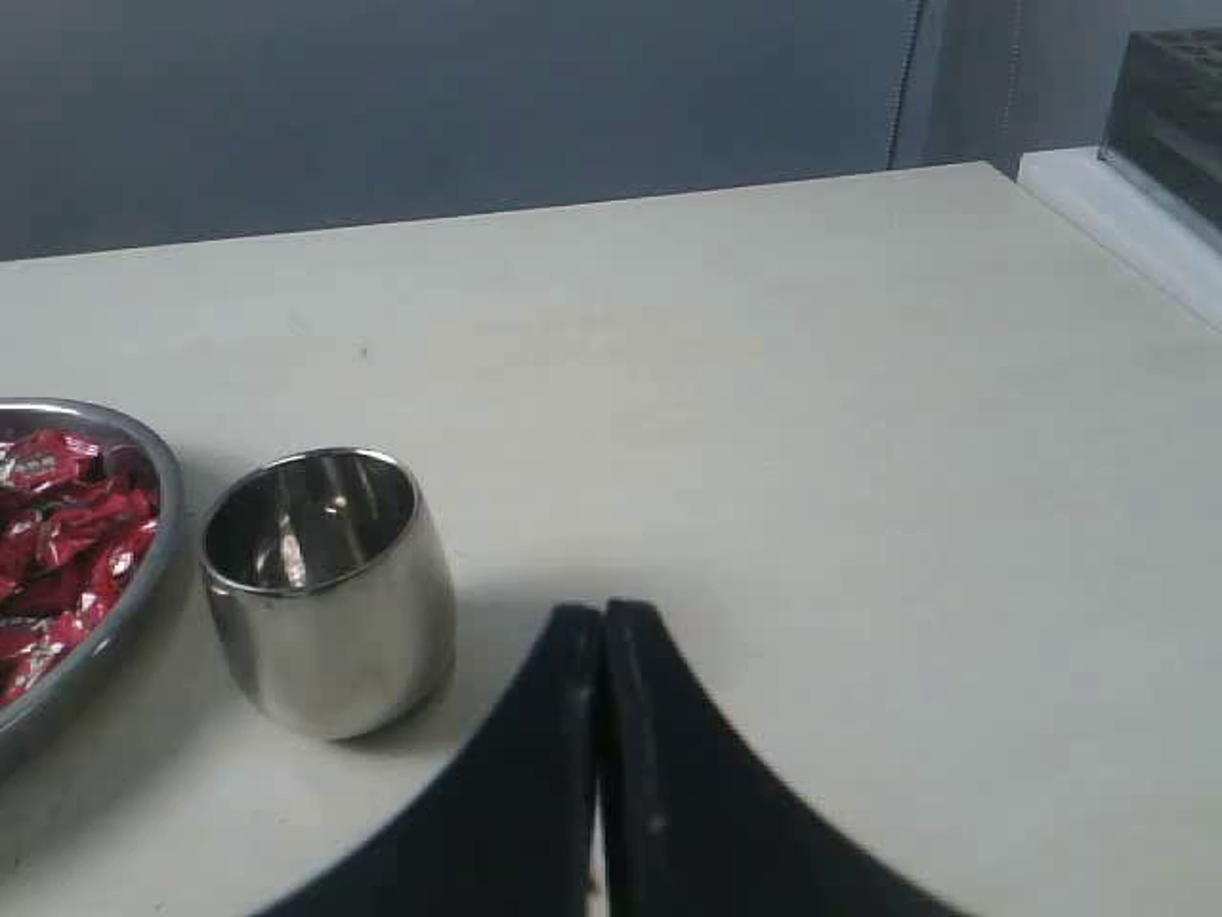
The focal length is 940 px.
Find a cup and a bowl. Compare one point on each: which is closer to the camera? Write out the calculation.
Cup: pixel (375, 591), depth ≈ 27.5 cm
Bowl: pixel (134, 449), depth ≈ 39.6 cm
Comparison: 27.5 < 39.6
Closer to the camera: cup
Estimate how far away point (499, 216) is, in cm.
65.9
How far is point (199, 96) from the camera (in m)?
0.785
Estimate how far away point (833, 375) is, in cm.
47.3
